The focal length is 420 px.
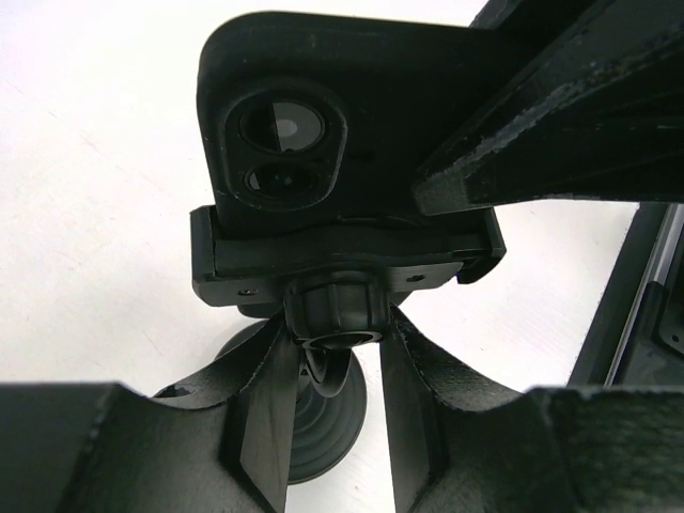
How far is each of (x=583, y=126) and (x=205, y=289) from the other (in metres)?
0.10

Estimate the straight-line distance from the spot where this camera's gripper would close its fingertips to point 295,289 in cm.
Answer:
2.8

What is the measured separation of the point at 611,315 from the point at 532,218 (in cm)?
11.0

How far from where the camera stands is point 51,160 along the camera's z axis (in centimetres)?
34.6

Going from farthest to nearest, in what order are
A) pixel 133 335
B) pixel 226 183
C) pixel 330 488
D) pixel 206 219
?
pixel 133 335 > pixel 330 488 > pixel 206 219 > pixel 226 183

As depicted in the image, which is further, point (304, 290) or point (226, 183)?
point (304, 290)

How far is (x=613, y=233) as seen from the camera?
1.339 feet

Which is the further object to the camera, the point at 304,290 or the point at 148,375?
the point at 148,375

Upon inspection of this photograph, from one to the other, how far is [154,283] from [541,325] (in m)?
0.31

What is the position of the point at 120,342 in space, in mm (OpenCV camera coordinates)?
(-158, 56, 293)

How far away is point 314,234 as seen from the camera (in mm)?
121

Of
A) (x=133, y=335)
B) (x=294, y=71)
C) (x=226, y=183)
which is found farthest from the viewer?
(x=133, y=335)

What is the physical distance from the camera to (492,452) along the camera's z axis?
0.152 ft

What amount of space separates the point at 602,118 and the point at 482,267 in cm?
6.7

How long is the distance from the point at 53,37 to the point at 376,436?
47.1 cm

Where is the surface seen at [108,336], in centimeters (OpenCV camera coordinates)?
(-16.7, 5.1, 29.3)

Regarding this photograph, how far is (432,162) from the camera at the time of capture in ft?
0.32

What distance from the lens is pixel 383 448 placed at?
0.936 feet

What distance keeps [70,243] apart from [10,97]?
0.535ft

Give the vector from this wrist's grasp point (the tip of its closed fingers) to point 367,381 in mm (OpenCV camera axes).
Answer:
(18, 70, 161)

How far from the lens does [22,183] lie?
33.3cm

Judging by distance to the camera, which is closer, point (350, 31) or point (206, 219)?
point (350, 31)

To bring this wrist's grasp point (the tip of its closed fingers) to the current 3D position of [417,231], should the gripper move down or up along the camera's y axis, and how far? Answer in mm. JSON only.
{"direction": "up", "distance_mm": 27}

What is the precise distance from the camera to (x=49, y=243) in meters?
0.32

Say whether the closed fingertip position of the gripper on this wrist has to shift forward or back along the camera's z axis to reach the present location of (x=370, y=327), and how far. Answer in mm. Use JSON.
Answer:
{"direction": "back", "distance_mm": 27}

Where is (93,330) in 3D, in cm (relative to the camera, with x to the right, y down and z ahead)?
(-17.8, 4.8, 29.3)

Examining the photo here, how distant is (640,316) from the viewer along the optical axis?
0.36 meters
